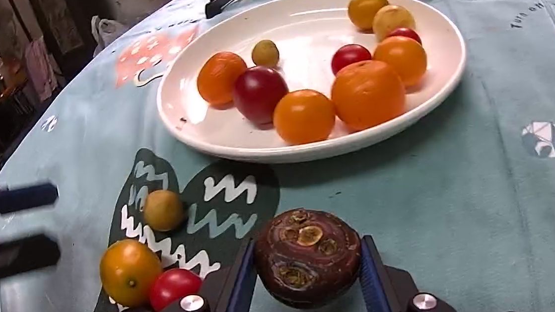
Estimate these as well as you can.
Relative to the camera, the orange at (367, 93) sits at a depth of 164mm.
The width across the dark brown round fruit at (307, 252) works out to 40mm.
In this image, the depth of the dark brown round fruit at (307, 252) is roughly 110mm.
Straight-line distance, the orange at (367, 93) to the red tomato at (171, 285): 143mm.
